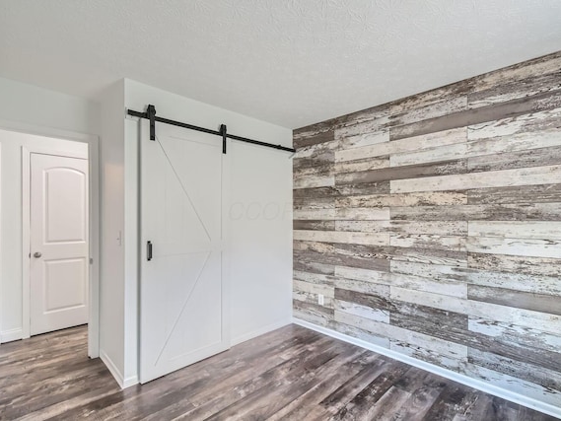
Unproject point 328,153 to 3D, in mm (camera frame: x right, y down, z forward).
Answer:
(566, -663, 3476)

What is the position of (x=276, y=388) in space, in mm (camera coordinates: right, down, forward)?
(-28, 1439, 2428)

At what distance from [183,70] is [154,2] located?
73 centimetres

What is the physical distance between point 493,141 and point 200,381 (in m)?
3.07

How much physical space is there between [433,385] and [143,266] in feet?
8.47

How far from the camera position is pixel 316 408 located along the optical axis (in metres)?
2.18

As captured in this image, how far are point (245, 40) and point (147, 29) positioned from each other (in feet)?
1.93

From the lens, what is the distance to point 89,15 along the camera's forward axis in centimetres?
172

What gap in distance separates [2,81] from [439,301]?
4.07 m

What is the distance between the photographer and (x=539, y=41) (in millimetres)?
1915

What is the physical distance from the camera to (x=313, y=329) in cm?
361

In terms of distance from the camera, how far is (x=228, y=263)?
3168 mm

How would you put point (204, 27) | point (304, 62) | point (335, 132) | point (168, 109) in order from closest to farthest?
point (204, 27) → point (304, 62) → point (168, 109) → point (335, 132)

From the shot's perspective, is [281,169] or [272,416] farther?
[281,169]

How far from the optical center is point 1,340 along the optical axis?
3.28 meters

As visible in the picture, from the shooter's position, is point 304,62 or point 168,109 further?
point 168,109

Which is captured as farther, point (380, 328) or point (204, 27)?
point (380, 328)

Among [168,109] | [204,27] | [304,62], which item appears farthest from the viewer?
[168,109]

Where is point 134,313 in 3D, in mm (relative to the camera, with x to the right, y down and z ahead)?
(-1203, 849, 2531)

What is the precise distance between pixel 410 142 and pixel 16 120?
11.2 feet

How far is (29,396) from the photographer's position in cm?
232

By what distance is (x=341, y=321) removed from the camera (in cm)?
334

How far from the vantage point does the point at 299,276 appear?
380 centimetres
